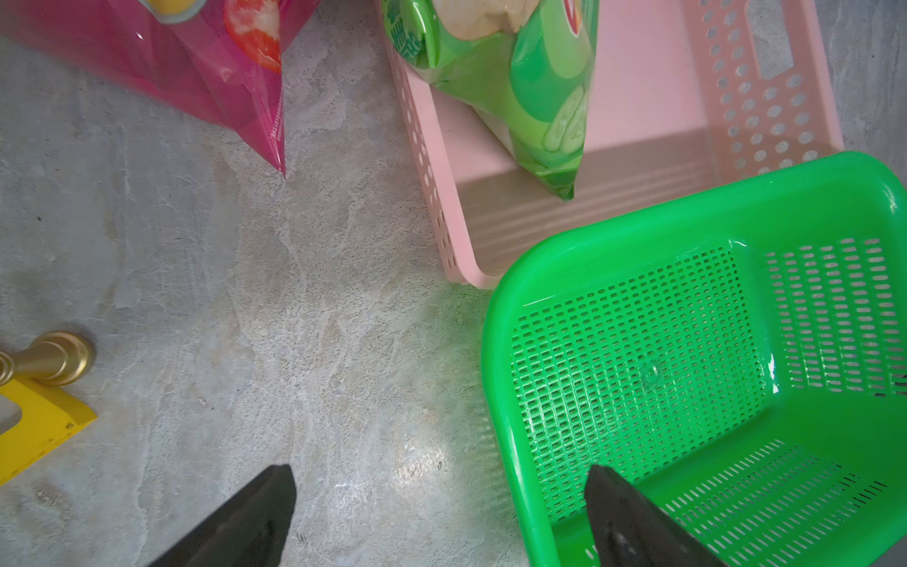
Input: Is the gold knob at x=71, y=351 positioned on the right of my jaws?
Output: no
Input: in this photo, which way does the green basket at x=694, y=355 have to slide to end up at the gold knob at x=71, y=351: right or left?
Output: left
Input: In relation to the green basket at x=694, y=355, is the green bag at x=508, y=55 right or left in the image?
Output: left
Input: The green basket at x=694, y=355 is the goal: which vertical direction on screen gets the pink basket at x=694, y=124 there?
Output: down
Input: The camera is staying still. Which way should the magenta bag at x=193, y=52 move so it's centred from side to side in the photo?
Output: right
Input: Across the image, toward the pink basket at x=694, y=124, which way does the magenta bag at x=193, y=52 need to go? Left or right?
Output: right
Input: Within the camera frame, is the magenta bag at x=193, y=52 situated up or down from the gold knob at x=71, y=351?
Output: up
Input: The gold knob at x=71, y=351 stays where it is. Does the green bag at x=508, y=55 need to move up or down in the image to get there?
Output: down
